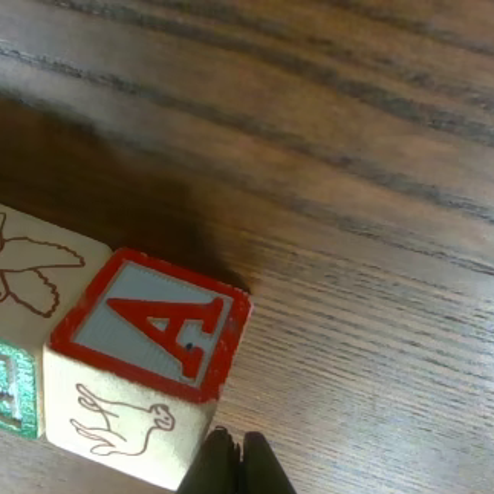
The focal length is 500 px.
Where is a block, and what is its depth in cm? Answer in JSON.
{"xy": [141, 346], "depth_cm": 8.2}
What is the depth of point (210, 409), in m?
0.08
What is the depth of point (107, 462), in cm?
9.2
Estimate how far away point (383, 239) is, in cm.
8.5
